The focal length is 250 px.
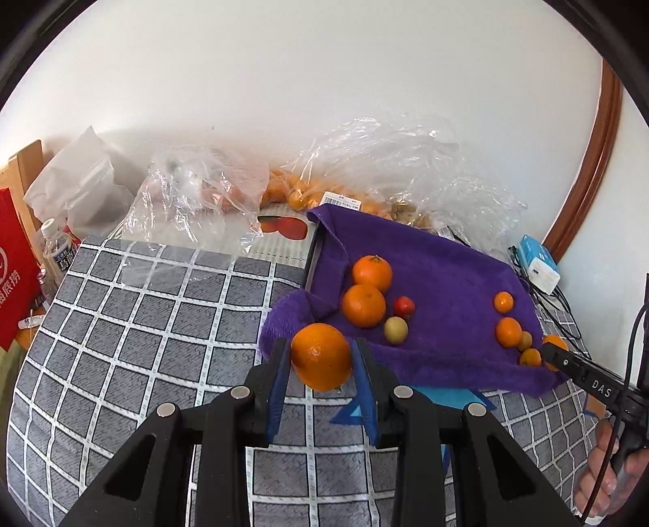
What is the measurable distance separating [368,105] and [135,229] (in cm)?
39.2

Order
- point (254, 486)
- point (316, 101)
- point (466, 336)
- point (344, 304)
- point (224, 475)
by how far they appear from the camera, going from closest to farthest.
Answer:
1. point (224, 475)
2. point (254, 486)
3. point (344, 304)
4. point (466, 336)
5. point (316, 101)

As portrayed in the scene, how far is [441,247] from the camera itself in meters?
0.331

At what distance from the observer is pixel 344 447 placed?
0.493ft

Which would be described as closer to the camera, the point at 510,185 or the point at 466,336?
the point at 466,336

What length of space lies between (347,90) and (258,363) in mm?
413

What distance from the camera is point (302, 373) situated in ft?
0.392

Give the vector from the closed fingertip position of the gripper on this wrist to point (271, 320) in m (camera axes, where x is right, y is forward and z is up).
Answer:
(-0.037, 0.055, 0.005)

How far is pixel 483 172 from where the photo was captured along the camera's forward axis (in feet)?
1.302

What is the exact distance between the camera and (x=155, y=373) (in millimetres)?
154

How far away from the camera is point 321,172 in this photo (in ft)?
1.170

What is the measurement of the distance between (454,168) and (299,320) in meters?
0.390

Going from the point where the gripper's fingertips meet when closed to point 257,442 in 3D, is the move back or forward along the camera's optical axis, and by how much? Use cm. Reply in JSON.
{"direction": "back", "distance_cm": 6.8}

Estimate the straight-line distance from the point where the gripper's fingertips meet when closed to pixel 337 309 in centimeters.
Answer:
10.2

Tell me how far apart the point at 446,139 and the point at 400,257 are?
26.0cm

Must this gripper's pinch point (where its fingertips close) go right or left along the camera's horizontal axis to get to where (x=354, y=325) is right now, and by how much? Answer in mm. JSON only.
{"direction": "right", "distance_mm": 30}

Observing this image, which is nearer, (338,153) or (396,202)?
(338,153)

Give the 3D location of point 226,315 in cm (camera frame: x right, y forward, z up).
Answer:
(-8.3, 20.8, -3.0)

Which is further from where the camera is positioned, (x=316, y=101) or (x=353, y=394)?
(x=316, y=101)

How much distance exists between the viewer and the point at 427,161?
0.365 m

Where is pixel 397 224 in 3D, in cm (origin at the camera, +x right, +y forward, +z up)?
(10.4, 32.2, 7.8)

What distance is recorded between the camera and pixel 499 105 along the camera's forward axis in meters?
0.296

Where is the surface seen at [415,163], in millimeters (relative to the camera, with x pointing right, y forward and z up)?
(159, 366, 199)

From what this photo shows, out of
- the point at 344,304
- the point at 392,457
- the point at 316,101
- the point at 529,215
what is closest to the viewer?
the point at 392,457

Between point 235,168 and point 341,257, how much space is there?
0.191 m

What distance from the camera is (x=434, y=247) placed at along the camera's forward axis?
0.331 meters
